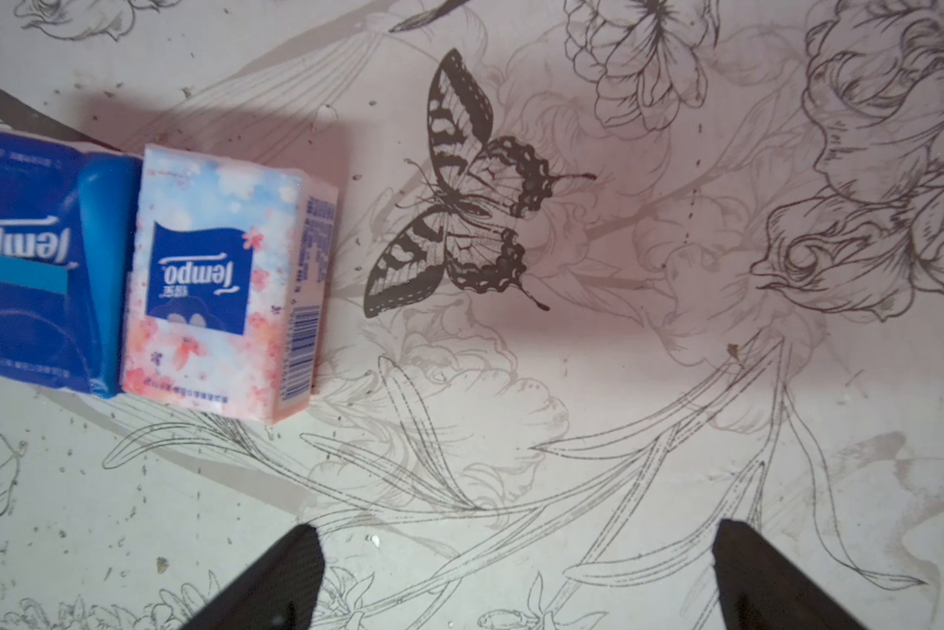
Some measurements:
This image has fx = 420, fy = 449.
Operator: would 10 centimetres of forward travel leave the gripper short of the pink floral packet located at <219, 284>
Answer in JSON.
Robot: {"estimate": false}
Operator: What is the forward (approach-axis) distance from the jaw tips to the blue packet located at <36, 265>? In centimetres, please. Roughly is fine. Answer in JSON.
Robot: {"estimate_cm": 6}
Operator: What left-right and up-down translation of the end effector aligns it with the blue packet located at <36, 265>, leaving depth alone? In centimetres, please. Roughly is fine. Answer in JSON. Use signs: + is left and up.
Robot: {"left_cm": 15, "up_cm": 4}
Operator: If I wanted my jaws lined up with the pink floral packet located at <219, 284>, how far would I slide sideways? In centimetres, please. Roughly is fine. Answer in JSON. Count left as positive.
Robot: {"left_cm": 9}
